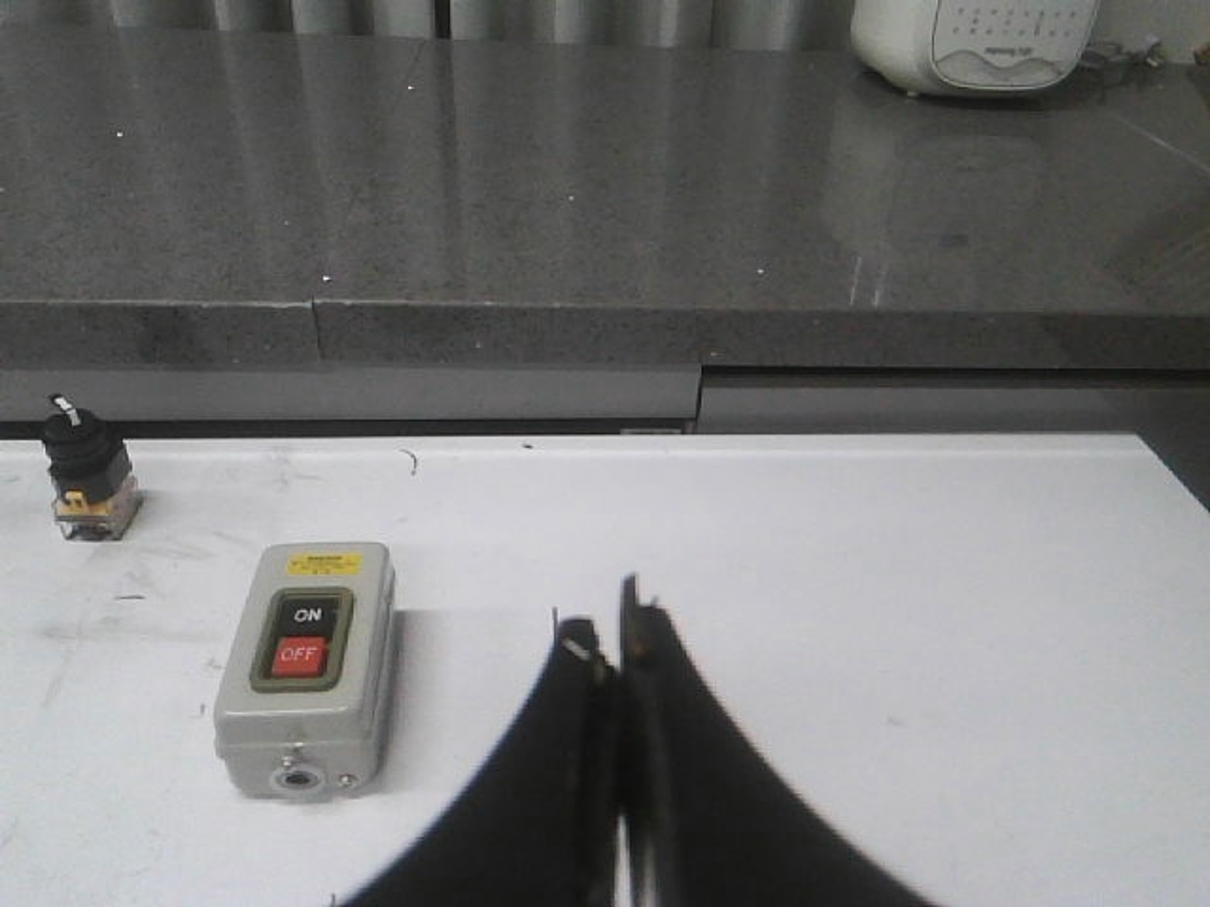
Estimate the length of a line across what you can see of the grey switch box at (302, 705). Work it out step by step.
Physical size: about 10.4 cm
Edge pixels: (298, 798), (311, 545)
Apparent size = sqrt((311 - 298)^2 + (798 - 545)^2) = 253 px
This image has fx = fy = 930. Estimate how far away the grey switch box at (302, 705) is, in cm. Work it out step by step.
Depth = focal length * physical size / apparent size = 930 * 10.4 / 253 = 38.2 cm
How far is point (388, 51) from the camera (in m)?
0.970
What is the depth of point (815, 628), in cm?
46.0
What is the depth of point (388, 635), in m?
0.412
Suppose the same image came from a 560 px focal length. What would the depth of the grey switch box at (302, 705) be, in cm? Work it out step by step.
Depth = focal length * physical size / apparent size = 560 * 10.4 / 253 = 23.0 cm
